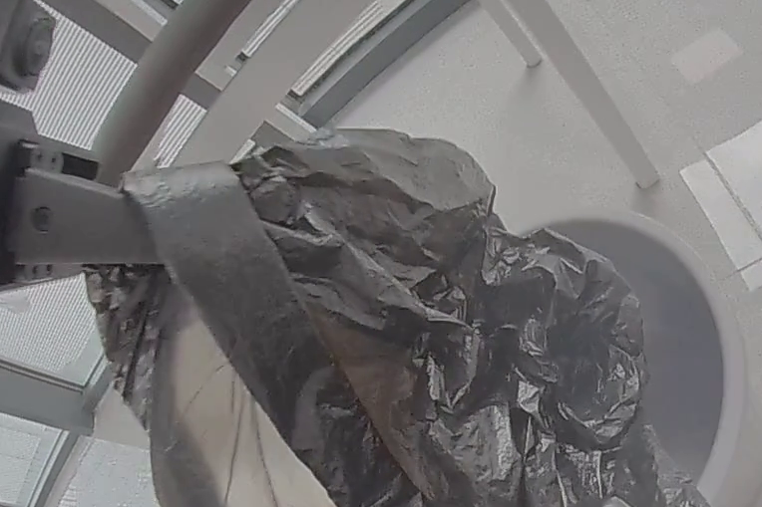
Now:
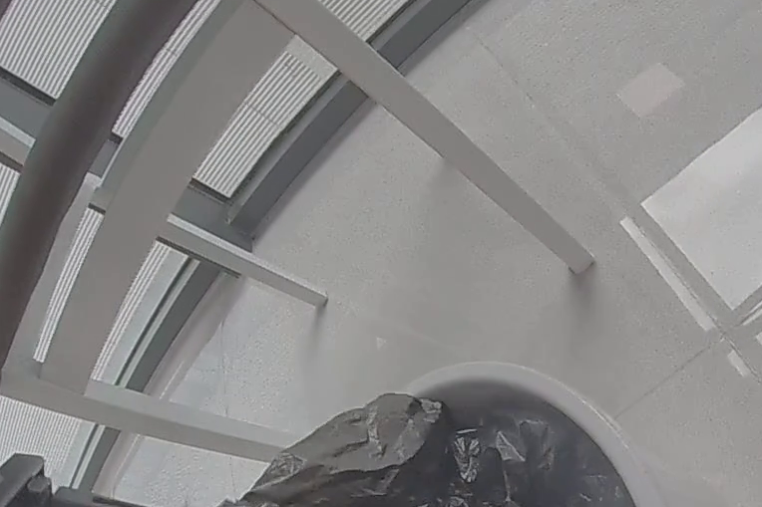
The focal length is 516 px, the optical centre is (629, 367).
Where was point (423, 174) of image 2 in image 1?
[498, 91]
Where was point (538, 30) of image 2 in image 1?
out of view
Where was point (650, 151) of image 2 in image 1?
[719, 94]
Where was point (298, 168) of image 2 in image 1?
[370, 76]
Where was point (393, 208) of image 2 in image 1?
[465, 119]
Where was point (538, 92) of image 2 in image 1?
[618, 30]
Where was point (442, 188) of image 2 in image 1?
[516, 105]
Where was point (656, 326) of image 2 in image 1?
[708, 242]
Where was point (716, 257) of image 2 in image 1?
out of view
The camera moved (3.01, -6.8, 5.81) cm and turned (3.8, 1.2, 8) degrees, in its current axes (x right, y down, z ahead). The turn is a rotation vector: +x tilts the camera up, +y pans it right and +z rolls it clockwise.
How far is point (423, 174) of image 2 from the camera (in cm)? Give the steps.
Same point in image 1: (498, 91)
Lens distortion: too large to triangulate
Estimated depth ~ 74.2 cm
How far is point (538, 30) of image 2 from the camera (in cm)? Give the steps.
Same point in image 1: out of view, so can't triangulate
Estimated depth ~ 74.6 cm
